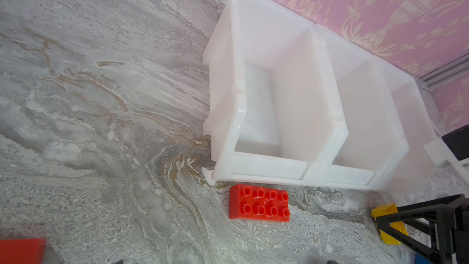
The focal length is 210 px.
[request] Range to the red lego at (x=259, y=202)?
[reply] 21.1 centimeters
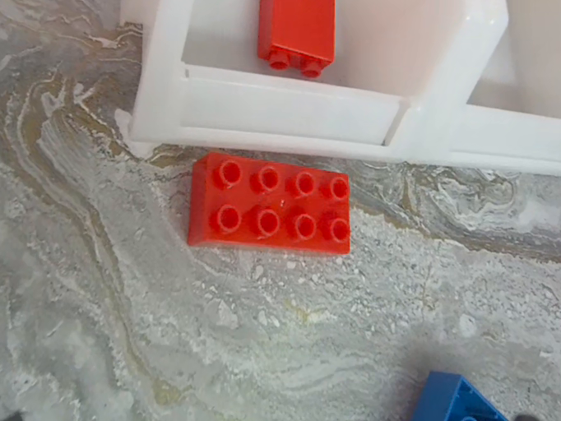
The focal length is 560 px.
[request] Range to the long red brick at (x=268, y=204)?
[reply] 21.8 centimeters
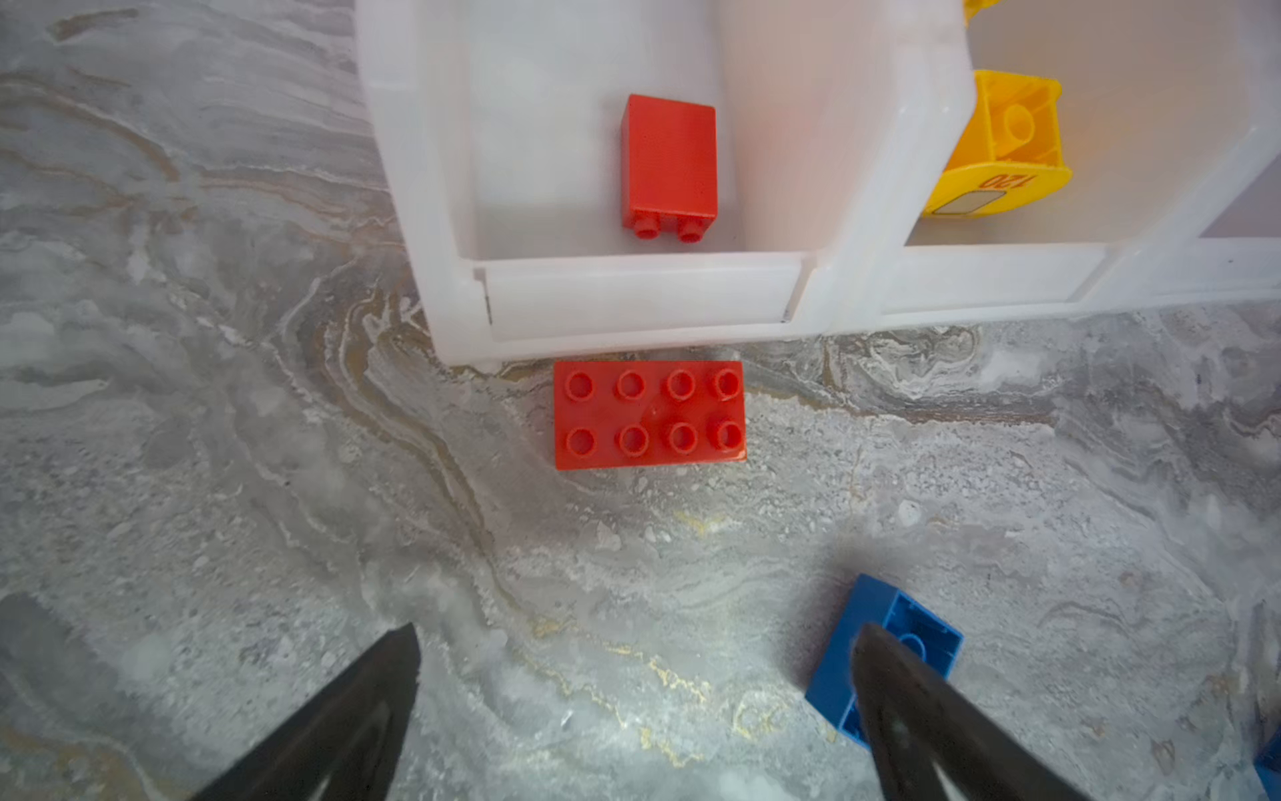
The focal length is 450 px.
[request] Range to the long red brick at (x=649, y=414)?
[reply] 14.5 centimeters
